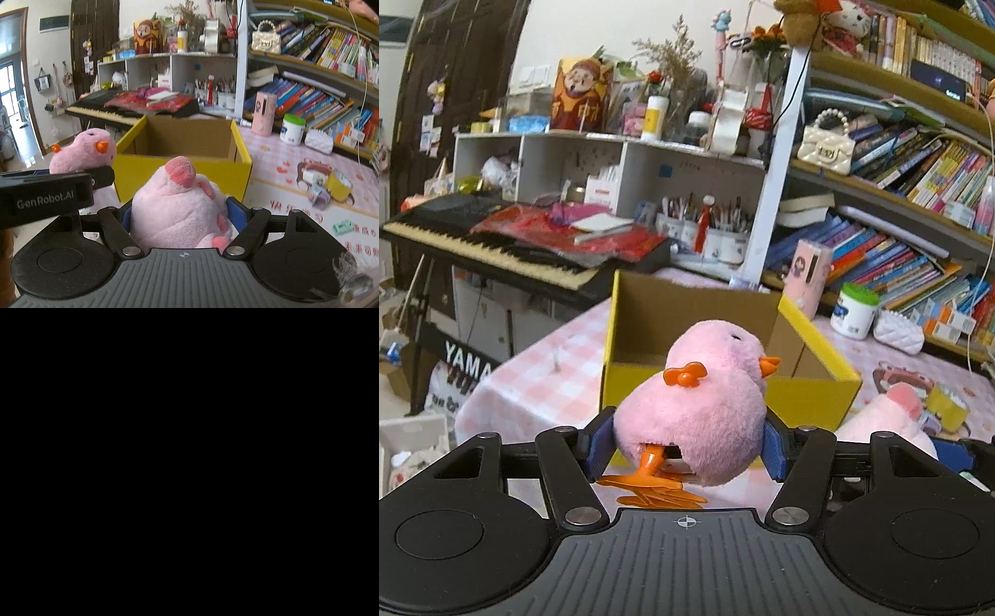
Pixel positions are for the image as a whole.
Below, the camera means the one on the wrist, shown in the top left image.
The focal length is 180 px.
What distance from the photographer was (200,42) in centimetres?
79.1

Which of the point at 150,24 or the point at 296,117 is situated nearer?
the point at 296,117

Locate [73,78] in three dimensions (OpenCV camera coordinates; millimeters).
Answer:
(-1569, -1139, 1989)

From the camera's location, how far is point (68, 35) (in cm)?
163.3

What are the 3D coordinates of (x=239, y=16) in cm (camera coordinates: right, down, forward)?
(22.7, -57.7, 52.9)

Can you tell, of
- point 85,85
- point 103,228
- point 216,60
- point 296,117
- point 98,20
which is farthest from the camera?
point 85,85

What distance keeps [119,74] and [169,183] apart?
1.43 metres

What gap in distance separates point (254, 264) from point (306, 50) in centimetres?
83.2

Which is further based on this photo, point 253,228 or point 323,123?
point 323,123

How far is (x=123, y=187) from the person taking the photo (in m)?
0.32

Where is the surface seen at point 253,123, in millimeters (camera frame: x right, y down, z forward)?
(279, -139, 659)

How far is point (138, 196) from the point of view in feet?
0.36

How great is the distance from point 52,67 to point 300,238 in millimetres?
2733

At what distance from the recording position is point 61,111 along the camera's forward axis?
196.3cm

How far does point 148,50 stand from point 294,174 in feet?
3.25

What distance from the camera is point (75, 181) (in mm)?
81

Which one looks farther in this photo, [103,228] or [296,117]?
[296,117]

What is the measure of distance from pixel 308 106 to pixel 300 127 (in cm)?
18.9

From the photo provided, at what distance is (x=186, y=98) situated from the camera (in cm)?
83.1

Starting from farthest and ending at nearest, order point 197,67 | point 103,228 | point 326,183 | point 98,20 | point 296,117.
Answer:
point 98,20 → point 197,67 → point 296,117 → point 326,183 → point 103,228

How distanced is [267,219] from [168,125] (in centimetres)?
41.4

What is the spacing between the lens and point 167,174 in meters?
0.11

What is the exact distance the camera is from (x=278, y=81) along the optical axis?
650 millimetres
